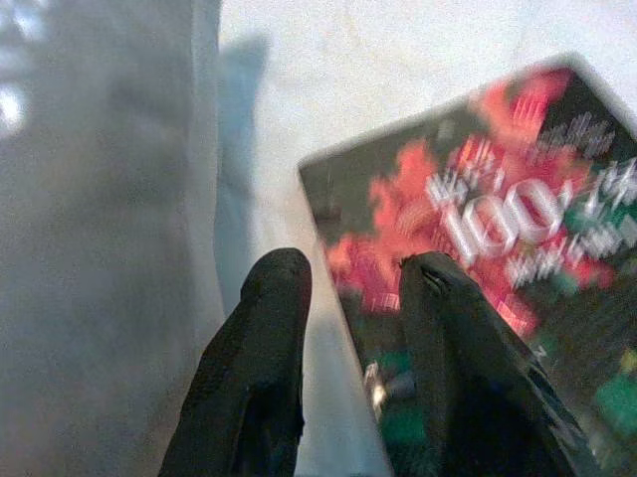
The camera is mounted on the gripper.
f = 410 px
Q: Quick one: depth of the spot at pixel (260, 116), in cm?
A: Approximately 24.5 cm.
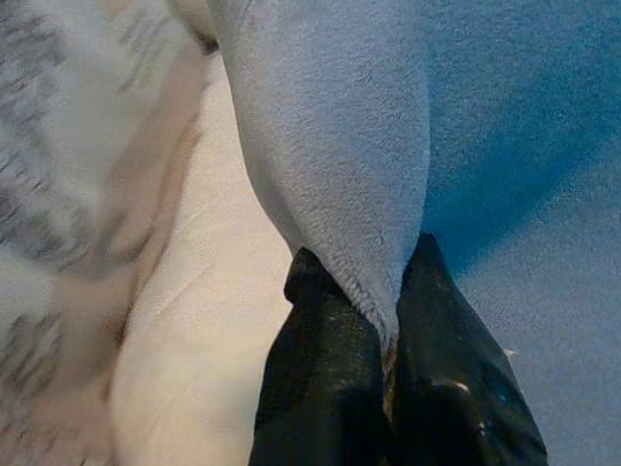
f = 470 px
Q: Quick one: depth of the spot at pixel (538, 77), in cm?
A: Approximately 8.8 cm.
